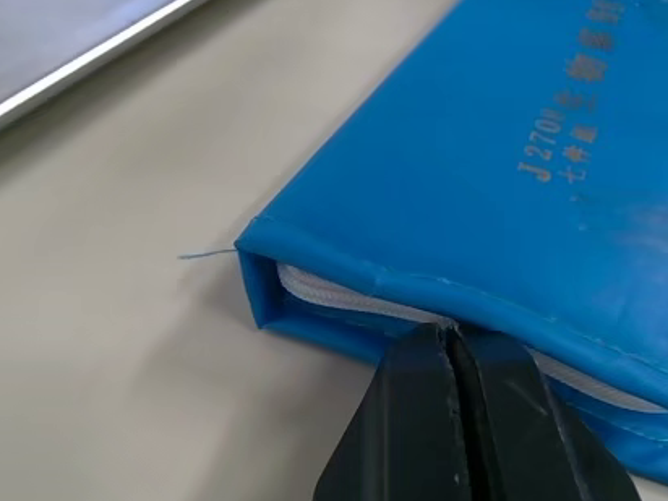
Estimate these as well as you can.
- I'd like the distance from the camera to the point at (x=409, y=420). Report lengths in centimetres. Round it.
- 7 cm
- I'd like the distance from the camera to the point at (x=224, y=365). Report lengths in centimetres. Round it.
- 11 cm
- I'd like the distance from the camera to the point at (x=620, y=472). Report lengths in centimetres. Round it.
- 6 cm
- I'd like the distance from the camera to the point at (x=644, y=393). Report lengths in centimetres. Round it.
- 9 cm
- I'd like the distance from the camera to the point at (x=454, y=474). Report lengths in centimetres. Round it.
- 6 cm
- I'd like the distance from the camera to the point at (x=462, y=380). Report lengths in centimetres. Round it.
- 8 cm
